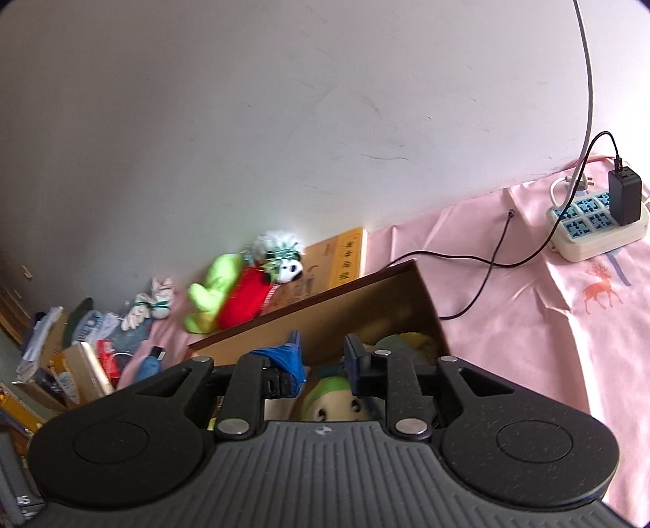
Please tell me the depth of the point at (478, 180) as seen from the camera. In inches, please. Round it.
Maybe 19 in.
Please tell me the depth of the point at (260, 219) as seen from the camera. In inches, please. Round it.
Maybe 24 in.
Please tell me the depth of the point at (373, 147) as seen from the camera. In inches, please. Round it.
Maybe 19 in.
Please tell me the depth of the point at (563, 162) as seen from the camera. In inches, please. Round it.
Maybe 17 in.
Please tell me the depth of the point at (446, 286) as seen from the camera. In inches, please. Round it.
Maybe 16 in.
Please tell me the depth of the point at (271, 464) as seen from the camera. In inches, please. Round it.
Maybe 2 in.
